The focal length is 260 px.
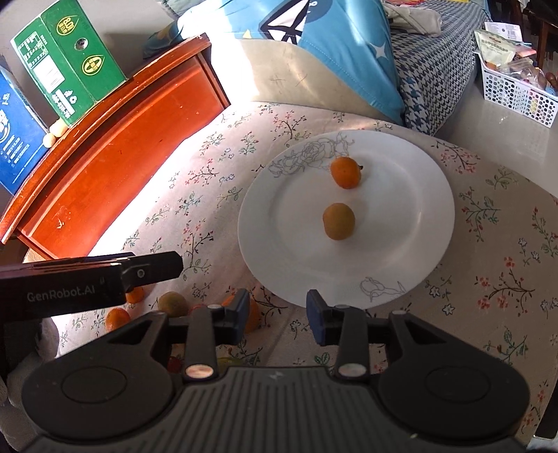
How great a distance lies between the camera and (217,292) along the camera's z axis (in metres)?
0.24

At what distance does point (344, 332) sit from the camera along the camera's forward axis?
0.251 ft

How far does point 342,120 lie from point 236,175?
156 mm

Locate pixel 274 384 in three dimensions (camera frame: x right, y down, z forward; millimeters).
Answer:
(0, 34, 53)

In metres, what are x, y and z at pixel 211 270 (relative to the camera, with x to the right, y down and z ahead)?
(-0.066, 0.037, 0.259)

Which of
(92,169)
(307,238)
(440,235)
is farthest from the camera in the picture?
(92,169)

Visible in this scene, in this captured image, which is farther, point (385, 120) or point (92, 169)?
point (92, 169)

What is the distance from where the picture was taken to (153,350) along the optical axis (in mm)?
64

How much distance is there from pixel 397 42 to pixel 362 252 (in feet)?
1.38

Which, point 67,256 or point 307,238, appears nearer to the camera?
point 307,238

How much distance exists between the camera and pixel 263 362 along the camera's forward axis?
7.41 inches

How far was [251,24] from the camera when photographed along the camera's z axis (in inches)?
10.75

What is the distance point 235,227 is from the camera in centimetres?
28.1

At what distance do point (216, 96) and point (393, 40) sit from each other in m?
0.36

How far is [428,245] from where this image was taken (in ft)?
0.58

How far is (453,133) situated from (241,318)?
0.94m

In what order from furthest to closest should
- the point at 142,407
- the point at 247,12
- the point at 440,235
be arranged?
the point at 247,12
the point at 440,235
the point at 142,407

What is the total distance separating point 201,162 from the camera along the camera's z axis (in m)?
0.38

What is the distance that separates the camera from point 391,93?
0.26 m

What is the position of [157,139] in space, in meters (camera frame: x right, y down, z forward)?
(-0.206, -0.165, 0.400)

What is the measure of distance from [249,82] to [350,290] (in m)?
0.38

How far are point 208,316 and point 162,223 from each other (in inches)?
11.13

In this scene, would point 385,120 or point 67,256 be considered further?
point 67,256
